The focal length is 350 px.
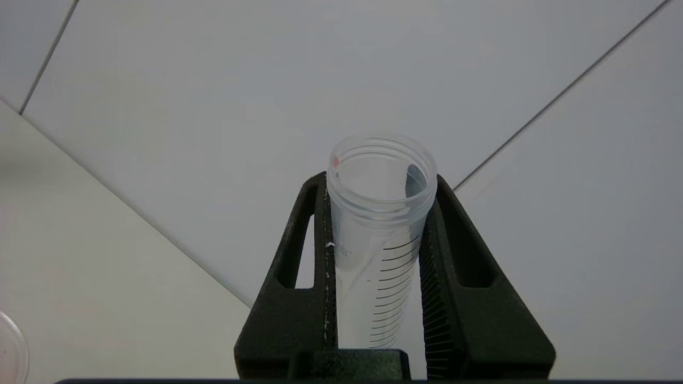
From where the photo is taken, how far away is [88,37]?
34.9cm

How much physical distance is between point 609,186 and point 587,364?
211 mm

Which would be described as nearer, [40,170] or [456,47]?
[456,47]

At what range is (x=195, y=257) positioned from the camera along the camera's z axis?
41.2 cm

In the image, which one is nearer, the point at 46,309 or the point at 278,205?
the point at 46,309

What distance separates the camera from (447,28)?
30.3 cm

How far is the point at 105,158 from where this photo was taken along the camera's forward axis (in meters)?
0.388

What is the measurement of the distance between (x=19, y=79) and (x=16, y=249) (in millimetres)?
211

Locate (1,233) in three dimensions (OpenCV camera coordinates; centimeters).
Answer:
(-27.9, 3.0, 28.1)

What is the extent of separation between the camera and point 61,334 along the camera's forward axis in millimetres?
258

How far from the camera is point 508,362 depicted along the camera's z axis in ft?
0.282

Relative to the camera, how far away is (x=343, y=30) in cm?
31.5

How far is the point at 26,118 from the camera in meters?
0.387

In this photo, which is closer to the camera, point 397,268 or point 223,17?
point 397,268

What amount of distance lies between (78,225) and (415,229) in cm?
34.6

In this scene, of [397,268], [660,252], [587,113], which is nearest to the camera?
[397,268]

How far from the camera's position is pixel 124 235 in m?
0.363

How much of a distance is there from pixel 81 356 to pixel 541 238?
41.5cm

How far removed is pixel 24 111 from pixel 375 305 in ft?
1.494

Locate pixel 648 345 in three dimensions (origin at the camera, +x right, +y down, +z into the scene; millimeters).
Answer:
(330, 162, 375)

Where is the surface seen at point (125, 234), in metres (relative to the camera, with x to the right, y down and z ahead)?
(-0.230, 0.040, 0.363)

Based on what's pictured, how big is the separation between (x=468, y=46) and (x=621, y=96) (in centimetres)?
14.1

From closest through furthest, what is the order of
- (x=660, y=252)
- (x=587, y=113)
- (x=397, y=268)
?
(x=397, y=268), (x=587, y=113), (x=660, y=252)
